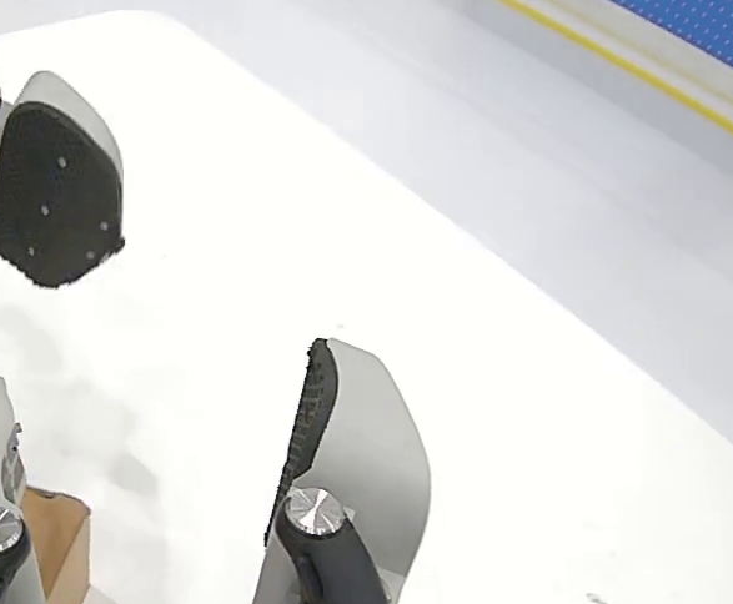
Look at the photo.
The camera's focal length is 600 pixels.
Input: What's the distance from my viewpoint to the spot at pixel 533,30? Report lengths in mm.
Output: 2668 mm
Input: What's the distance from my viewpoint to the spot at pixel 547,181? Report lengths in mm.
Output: 1933 mm
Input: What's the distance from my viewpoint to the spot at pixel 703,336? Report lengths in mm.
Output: 1666 mm
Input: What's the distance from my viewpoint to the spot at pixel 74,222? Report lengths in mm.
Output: 144 mm
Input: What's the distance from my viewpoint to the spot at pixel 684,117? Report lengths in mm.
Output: 2482 mm
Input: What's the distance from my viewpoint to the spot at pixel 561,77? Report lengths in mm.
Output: 2433 mm
